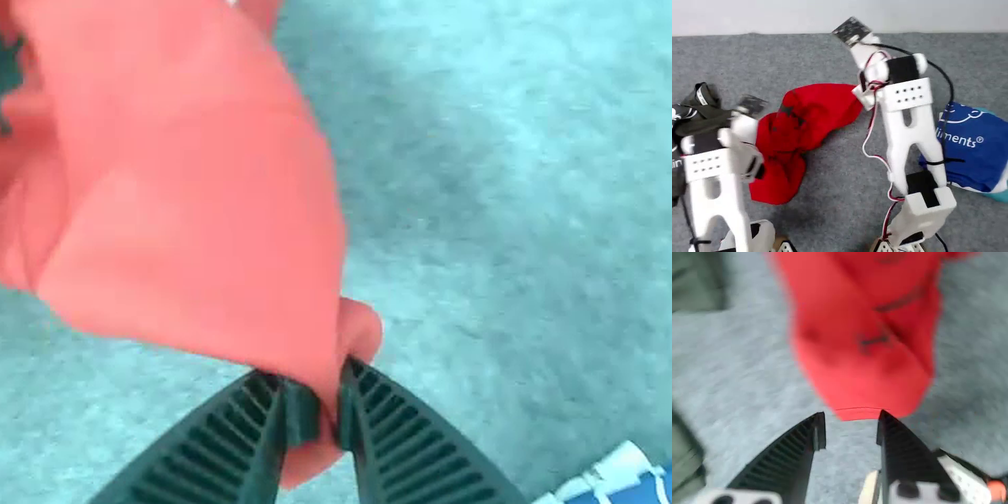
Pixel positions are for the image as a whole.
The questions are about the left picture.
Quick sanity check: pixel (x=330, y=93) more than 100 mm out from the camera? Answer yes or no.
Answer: yes
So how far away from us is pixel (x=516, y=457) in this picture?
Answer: around 28.7 cm
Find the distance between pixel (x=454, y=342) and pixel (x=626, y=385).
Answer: around 9.1 cm
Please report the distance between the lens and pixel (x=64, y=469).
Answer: around 26.2 cm
